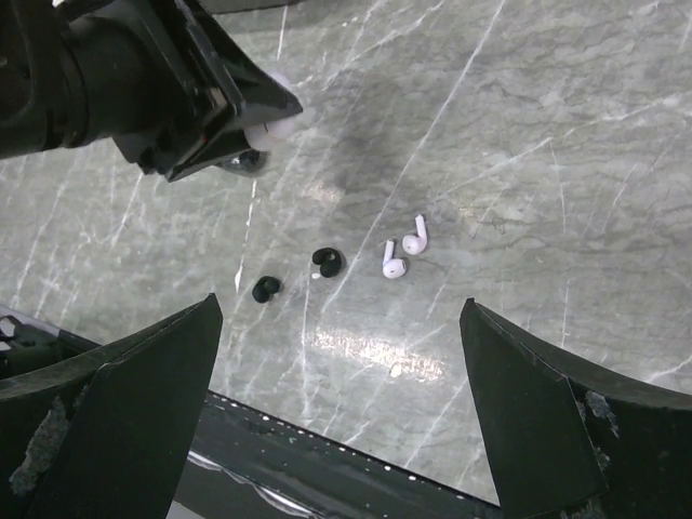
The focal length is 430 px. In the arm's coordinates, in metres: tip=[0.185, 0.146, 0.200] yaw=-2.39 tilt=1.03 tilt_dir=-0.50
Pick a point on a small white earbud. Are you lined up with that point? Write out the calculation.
Small white earbud: at (393, 265)
Where the gripper would land if lowered vertically: (466, 299)
Offset right in the image ≈ -0.055 m
Offset up in the image ≈ 0.026 m
Image right, in the arm's axes = (cos(yaw), sin(yaw)) = (cos(-2.39), sin(-2.39)) = (-0.731, -0.683)
Image up, in the arm's axes = (-sin(yaw), cos(yaw)) = (0.683, -0.731)
Move = offset right × image right + offset up × image up = -0.055 × (-0.731, -0.683) + 0.026 × (0.683, -0.731) = (0.058, 0.019) m
Goal = tip + move = (0.185, 0.146) + (0.058, 0.019) = (0.243, 0.165) m
Length of the move = √(0.058² + 0.019²) = 0.061 m
Lined up (within 0.02 m)? 0.061 ≥ 0.02, so no
